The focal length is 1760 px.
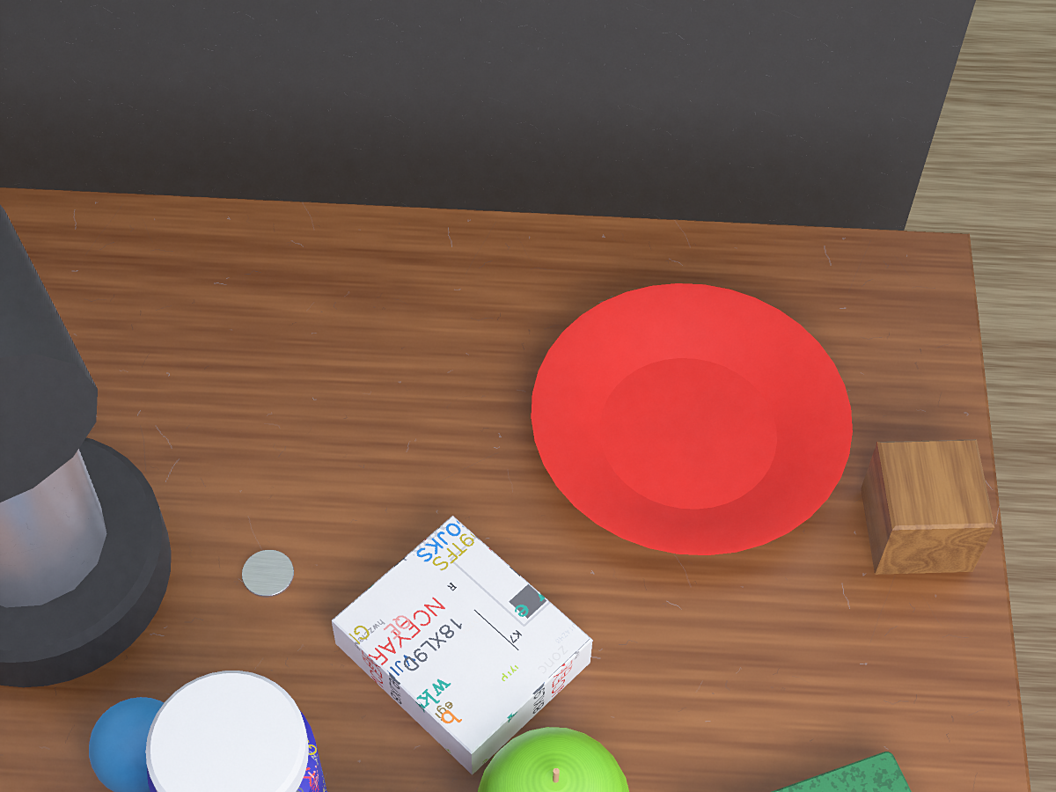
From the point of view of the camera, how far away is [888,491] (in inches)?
31.82

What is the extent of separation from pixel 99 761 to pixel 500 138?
20.73 inches

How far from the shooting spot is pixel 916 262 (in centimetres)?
93.9

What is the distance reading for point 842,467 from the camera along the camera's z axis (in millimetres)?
844

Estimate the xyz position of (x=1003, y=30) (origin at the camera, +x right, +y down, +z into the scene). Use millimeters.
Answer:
(523, -402, 1931)

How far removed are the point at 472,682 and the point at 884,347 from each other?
29.1 centimetres

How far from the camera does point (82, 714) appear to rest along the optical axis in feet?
2.602

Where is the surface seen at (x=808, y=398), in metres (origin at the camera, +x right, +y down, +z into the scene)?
(0.140, 0.001, 0.875)

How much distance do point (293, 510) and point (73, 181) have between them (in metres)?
0.437

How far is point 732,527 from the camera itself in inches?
32.85

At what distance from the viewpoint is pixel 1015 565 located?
5.158 ft

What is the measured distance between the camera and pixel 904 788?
750 mm

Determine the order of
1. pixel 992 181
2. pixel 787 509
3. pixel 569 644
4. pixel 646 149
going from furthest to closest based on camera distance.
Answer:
pixel 992 181 > pixel 646 149 > pixel 787 509 > pixel 569 644

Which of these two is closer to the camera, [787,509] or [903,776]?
[903,776]

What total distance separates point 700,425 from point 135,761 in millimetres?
318

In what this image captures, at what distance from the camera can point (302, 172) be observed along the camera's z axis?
1.168 meters

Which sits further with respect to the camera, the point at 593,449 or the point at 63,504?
the point at 593,449
